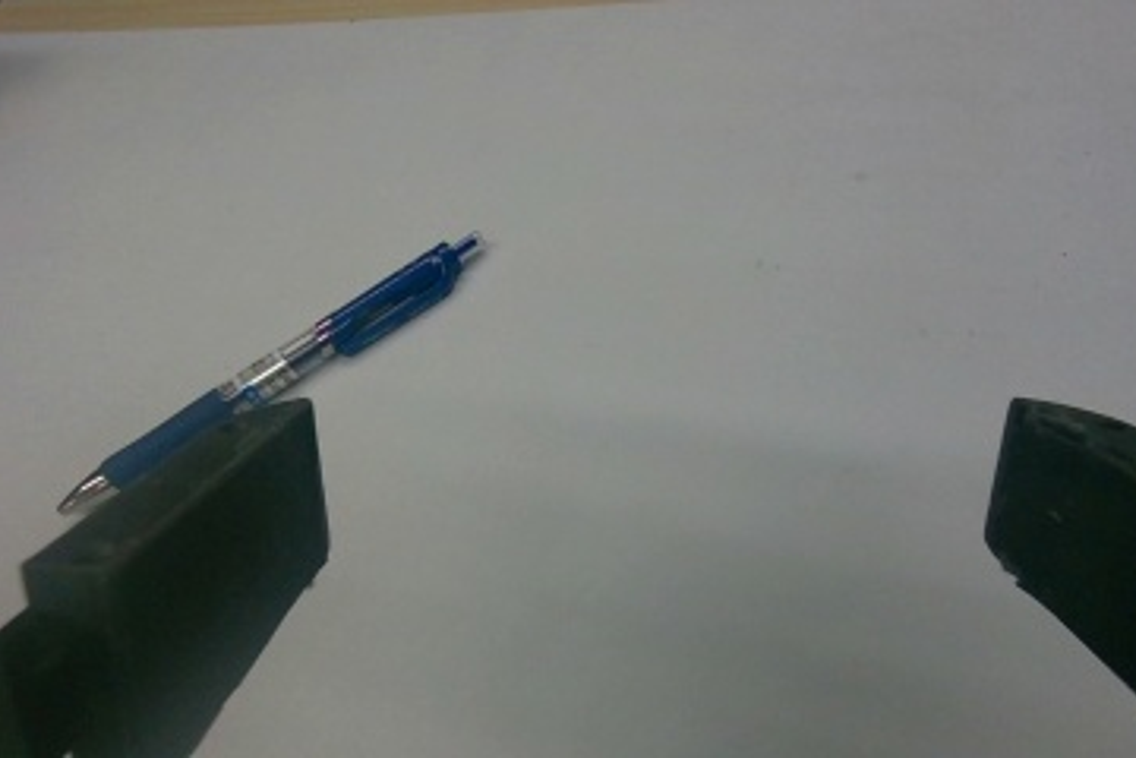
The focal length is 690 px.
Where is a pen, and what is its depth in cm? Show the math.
Pixel: (414, 288)
Opposite edges: (63, 511), (484, 244)
Size in pixels = √((484 − 63)² + (511 − 244)²) = 499 px
Actual size ≈ 15.0 cm
Distance = focal length × actual size / size in pixels = 690 × 15.0 / 499 = 20.7 cm
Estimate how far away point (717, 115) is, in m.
0.26
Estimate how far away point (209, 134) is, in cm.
32.1
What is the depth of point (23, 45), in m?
0.43
